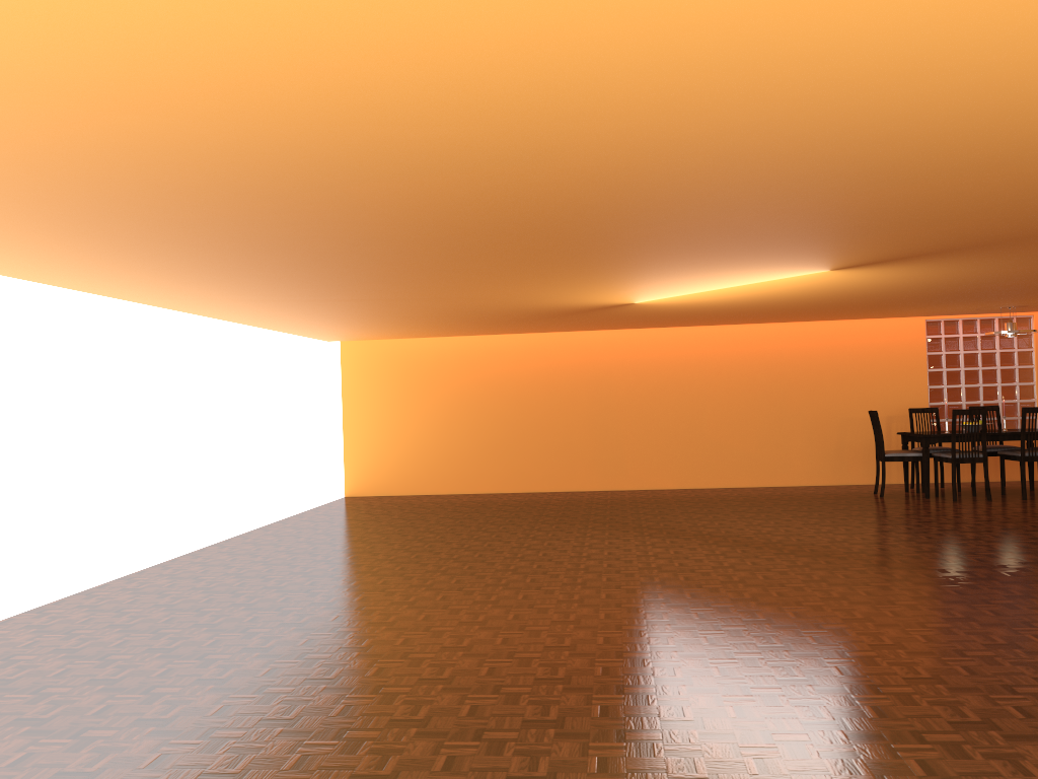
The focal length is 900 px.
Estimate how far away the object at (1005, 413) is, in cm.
832.1
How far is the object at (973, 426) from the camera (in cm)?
834.7
